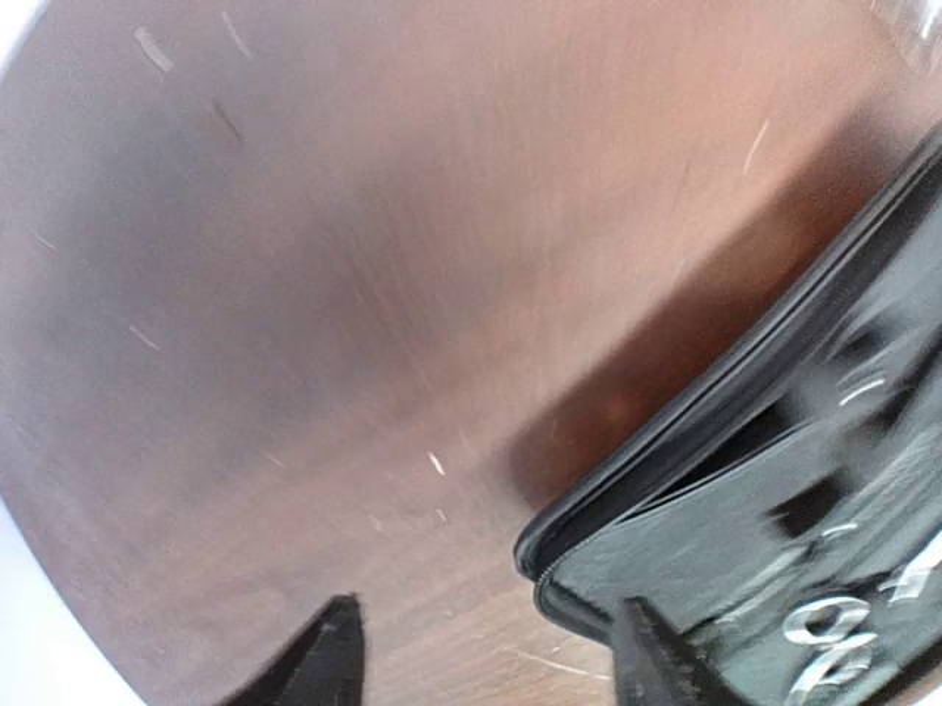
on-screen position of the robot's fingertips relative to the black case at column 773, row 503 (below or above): below
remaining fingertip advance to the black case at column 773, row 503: 4.9 centimetres
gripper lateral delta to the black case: 9.5 centimetres right
